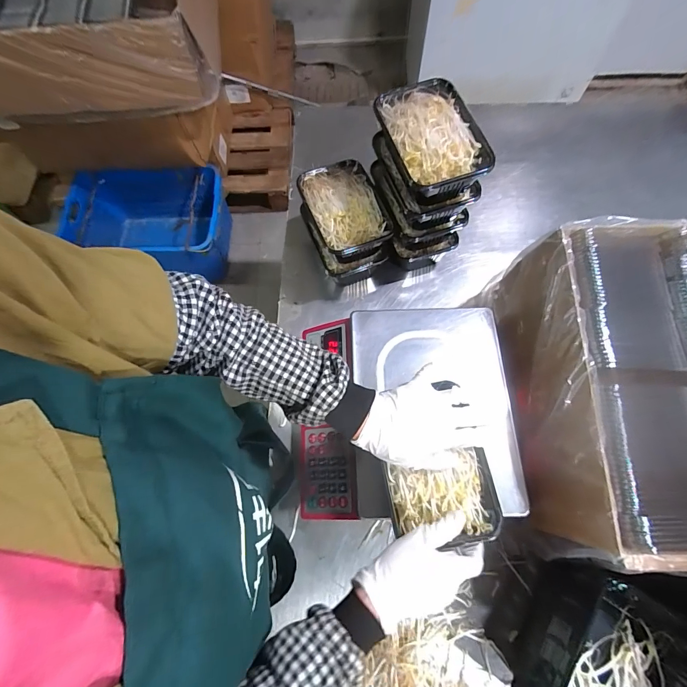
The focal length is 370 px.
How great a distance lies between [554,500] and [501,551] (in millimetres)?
144

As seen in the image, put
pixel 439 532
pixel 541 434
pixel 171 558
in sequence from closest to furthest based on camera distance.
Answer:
pixel 171 558 → pixel 439 532 → pixel 541 434

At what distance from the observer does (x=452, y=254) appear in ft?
2.363

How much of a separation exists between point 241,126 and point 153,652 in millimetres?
1986

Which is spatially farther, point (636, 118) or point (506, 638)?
point (636, 118)

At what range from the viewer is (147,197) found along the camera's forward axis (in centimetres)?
149.4

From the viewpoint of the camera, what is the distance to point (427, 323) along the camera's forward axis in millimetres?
568

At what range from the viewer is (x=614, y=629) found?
1.377ft

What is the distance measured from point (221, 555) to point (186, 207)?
5.259 feet

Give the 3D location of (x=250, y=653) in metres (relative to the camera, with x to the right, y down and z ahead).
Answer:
(-0.077, 0.256, 0.302)

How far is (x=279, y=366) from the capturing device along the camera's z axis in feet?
1.236

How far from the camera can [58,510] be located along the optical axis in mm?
165

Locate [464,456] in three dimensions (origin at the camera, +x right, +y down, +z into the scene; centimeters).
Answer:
(14.2, 13.4, 43.1)

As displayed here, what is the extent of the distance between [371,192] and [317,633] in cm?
60.5

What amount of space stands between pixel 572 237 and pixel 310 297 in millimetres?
432

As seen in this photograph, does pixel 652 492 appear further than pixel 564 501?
No

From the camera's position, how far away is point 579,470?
1.344 feet

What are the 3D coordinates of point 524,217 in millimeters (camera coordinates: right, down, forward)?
(372, -258, 753)

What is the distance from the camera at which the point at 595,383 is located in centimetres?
42.1

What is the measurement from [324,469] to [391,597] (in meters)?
0.215

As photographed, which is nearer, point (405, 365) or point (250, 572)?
point (250, 572)

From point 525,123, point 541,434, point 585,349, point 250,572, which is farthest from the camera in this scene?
point 525,123

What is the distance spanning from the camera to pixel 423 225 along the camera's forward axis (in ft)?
1.967
